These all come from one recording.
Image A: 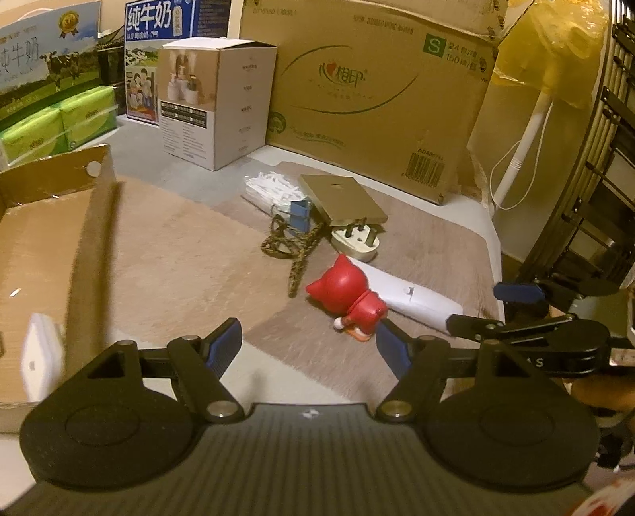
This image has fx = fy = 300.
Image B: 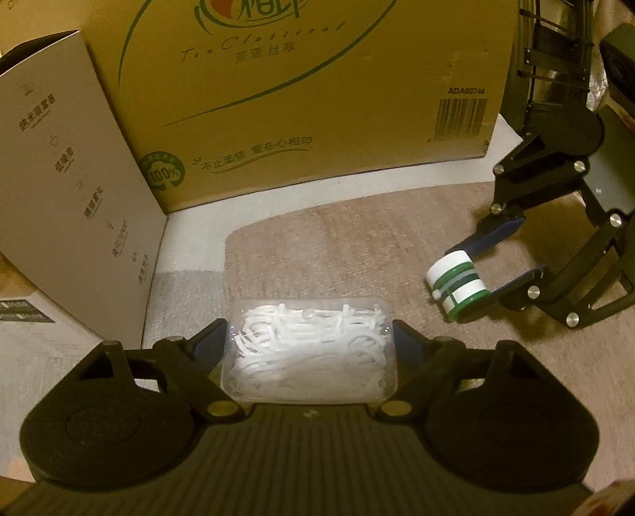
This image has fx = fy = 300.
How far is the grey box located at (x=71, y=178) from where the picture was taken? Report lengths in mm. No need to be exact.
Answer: 114
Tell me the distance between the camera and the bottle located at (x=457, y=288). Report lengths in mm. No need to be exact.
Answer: 156
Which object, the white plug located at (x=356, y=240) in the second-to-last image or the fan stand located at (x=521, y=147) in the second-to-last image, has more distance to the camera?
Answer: fan stand
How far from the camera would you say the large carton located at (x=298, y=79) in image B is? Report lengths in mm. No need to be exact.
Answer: 172
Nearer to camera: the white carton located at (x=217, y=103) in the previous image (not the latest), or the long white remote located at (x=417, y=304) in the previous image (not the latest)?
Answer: long white remote
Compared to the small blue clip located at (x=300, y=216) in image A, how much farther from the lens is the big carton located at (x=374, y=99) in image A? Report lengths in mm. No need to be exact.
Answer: 68
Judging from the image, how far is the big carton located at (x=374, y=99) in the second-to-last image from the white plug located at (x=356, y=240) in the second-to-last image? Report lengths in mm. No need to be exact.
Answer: 221
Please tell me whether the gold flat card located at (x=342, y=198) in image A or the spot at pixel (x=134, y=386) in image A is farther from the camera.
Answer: gold flat card located at (x=342, y=198) in image A
